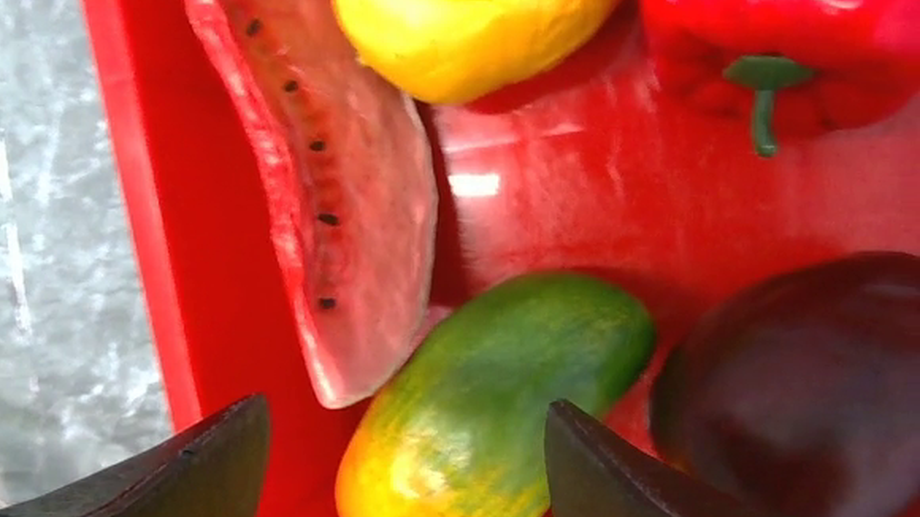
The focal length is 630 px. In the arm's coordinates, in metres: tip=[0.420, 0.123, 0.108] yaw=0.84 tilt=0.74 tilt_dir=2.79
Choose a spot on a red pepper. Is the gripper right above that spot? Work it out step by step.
Red pepper: at (746, 29)
Where the gripper would land: (447, 375)
Offset right in the image ≈ 0.071 m
Offset up in the image ≈ 0.087 m
Image right, in the arm's axes = (cos(yaw), sin(yaw)) = (cos(0.84), sin(0.84)) = (0.667, 0.745)
Image up, in the arm's axes = (-sin(yaw), cos(yaw)) = (-0.745, 0.667)
Move = offset right · image right + offset up · image up = 0.071 · (0.667, 0.745) + 0.087 · (-0.745, 0.667) = (-0.017, 0.111) m
New position = tip + move = (0.420, 0.123) + (-0.017, 0.111) = (0.403, 0.234) m
Distance to move = √((-0.017)² + 0.111²) = 0.112 m
Lined up (within 0.02 m)? 0.112 ≥ 0.02, so no
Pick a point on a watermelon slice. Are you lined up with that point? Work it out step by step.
Watermelon slice: at (340, 143)
Where the gripper would land: (447, 375)
Offset right in the image ≈ -0.036 m
Offset up in the image ≈ 0.067 m
Image right, in the arm's axes = (cos(yaw), sin(yaw)) = (cos(0.84), sin(0.84)) = (0.667, 0.745)
Image up, in the arm's axes = (-sin(yaw), cos(yaw)) = (-0.745, 0.667)
Move = offset right · image right + offset up · image up = -0.036 · (0.667, 0.745) + 0.067 · (-0.745, 0.667) = (-0.074, 0.018) m
New position = tip + move = (0.420, 0.123) + (-0.074, 0.018) = (0.346, 0.141) m
Distance to move = √((-0.074)² + 0.018²) = 0.076 m
Lined up (within 0.02 m)? 0.076 ≥ 0.02, so no
